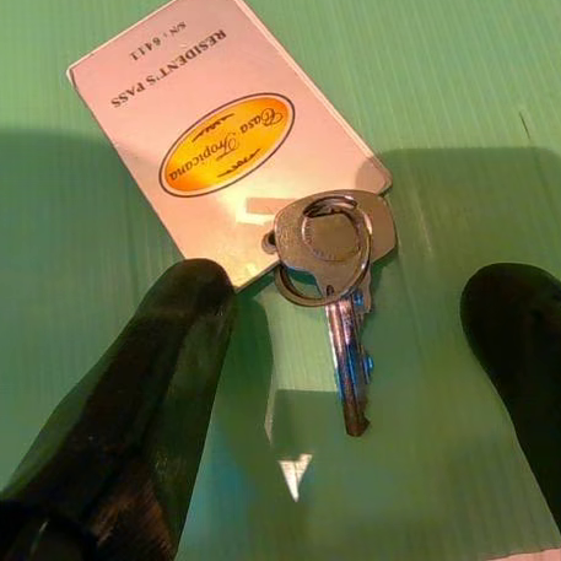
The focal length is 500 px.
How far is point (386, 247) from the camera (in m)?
0.10
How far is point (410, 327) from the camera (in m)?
0.11
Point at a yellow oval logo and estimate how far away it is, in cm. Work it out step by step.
Pixel: (216, 136)
Edge pixels: (163, 187), (291, 101)
Apparent size = sqrt((291 - 163)^2 + (187 - 101)^2) = 154 px
Real size: about 3.7 cm
Depth = focal length * real size / apparent size = 500 * 3.7 / 154 = 12.0 cm
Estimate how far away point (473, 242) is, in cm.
11.0
